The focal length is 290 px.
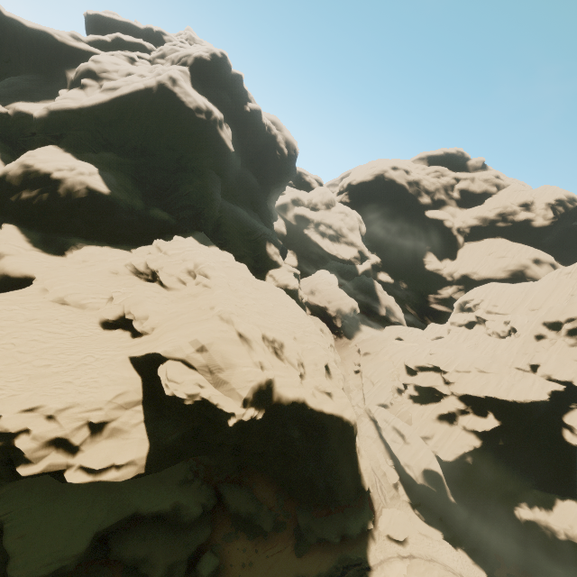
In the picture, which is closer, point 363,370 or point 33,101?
point 33,101

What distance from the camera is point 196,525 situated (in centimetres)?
2486

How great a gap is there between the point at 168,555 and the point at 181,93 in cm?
5361

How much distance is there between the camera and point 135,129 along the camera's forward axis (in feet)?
132

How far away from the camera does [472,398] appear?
1535 inches

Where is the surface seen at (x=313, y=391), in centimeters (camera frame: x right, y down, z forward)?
(243, 1010, 2822)

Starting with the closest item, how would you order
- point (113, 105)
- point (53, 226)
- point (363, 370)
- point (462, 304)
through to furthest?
point (53, 226) → point (113, 105) → point (363, 370) → point (462, 304)

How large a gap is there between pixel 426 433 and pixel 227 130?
5680 centimetres

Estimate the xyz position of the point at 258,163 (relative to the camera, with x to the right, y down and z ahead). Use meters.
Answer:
(-6.56, -27.12, 62.66)

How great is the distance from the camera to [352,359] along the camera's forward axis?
57.9 metres

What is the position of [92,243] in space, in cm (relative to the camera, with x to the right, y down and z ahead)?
(-2089, -475, 3073)

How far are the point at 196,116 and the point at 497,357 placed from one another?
2307 inches

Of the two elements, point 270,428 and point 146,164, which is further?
point 146,164

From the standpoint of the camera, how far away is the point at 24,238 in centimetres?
2698

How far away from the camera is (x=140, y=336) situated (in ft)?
68.5

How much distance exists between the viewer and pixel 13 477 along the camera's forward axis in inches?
473

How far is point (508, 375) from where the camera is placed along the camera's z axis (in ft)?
133

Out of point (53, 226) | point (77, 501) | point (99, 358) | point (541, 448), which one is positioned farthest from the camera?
point (541, 448)

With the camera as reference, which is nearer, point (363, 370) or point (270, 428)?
point (270, 428)

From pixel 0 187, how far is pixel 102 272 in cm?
1520

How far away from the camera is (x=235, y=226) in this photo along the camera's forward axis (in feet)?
167

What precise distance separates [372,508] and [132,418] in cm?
3037

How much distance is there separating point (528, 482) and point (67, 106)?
72.2 meters
